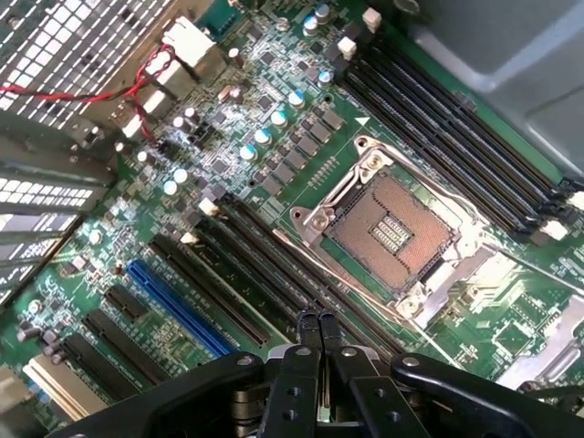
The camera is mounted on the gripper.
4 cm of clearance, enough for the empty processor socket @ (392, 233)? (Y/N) N
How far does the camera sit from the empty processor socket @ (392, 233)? 20.5 cm
